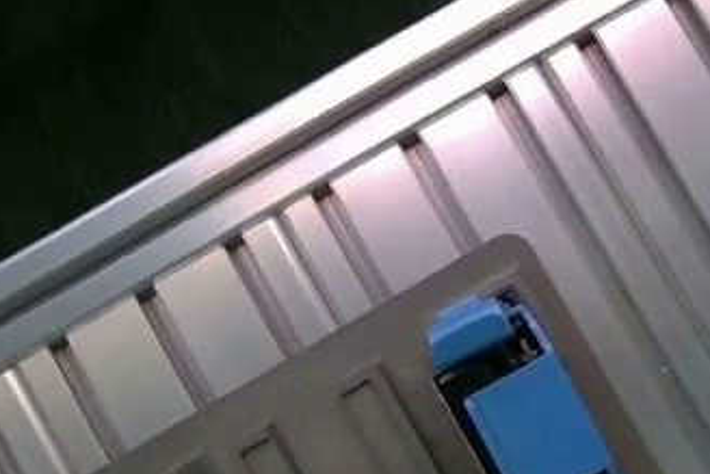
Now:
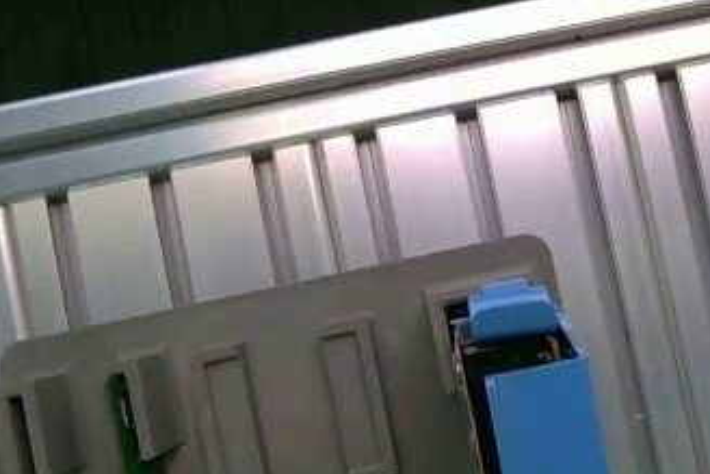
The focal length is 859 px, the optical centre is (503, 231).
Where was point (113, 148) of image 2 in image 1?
[96, 279]
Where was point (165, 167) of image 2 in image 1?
[148, 283]
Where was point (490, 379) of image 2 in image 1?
[469, 401]
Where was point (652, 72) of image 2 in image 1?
[571, 42]
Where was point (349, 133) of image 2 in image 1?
[307, 194]
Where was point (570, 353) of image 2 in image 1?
[538, 351]
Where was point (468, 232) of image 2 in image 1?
[447, 250]
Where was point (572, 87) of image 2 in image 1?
[500, 81]
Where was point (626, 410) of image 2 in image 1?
[650, 368]
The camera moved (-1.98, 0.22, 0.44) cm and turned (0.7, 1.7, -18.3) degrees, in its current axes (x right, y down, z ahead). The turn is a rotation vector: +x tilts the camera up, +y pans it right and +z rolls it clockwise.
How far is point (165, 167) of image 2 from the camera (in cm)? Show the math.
Match in image 1: (148, 283)
Lens distortion: small
With the camera's turn undone = (148, 283) rotated by (-0.7, -1.7, 18.3) degrees = (118, 174)
Shift in x = 118 − 165 = -47 px
Pixels from centre = 118 − 503 = -385 px
Depth = (focal length × move right − pixels from centre × move ahead) ÷ shift = (859 × (-1.98) − (-385) × 0.44) ÷ (-47) = (-1700.82 − (-169.4)) ÷ (-47) = -1531.42 ÷ (-47) = 32.6 cm
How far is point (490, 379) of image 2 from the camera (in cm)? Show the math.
Match in image 1: (469, 401)
Lens distortion: small
With the camera's turn undone = (469, 401) rotated by (-0.7, -1.7, 18.3) degrees = (390, 389)
Shift in x = 390 − 490 = -100 px
Pixels from centre = 390 − 503 = -113 px
Depth = (focal length × move right − pixels from centre × move ahead) ÷ shift = (859 × (-1.98) − (-113) × 0.44) ÷ (-100) = (-1700.82 − (-49.72)) ÷ (-100) = -1651.1 ÷ (-100) = 16.5 cm
